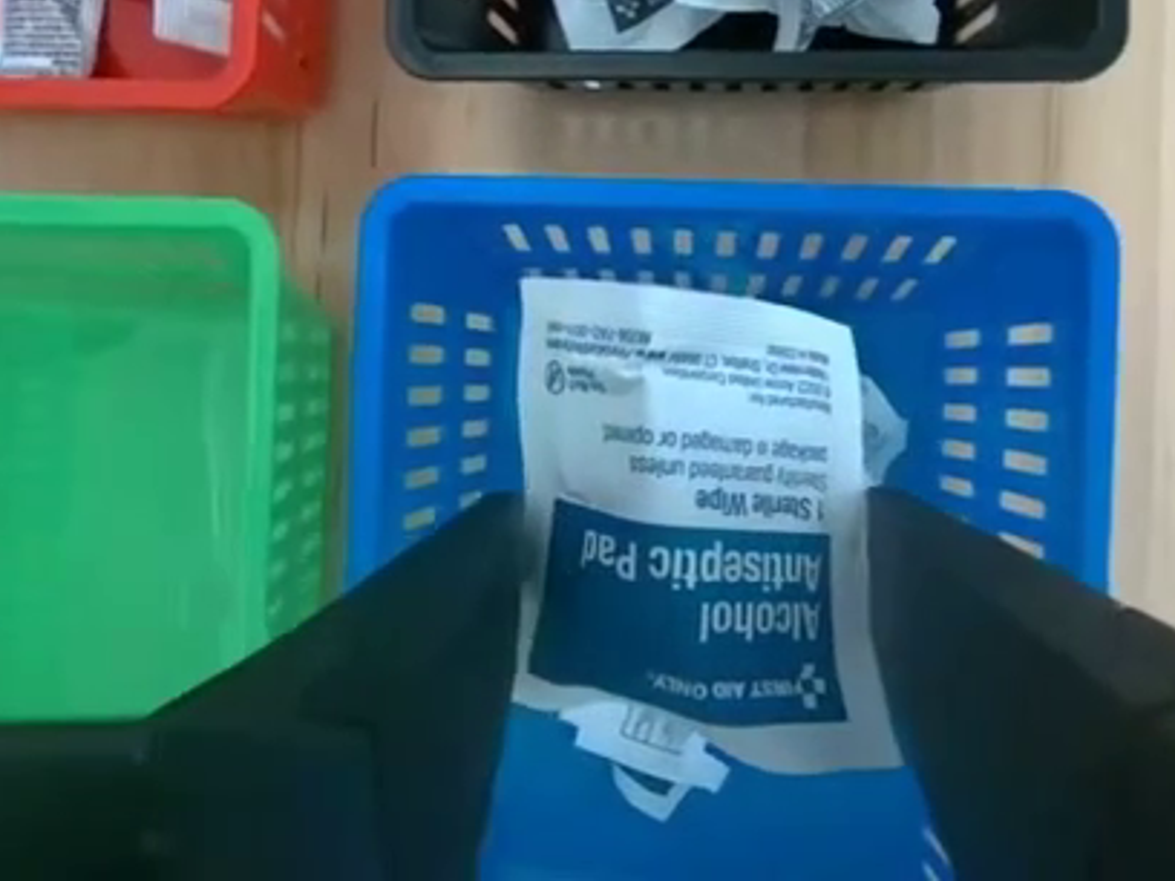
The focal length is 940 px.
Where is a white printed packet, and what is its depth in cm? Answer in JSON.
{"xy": [686, 387], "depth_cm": 10.4}
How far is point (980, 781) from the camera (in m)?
0.079
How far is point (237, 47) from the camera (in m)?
0.145
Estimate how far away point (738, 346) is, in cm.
10.5
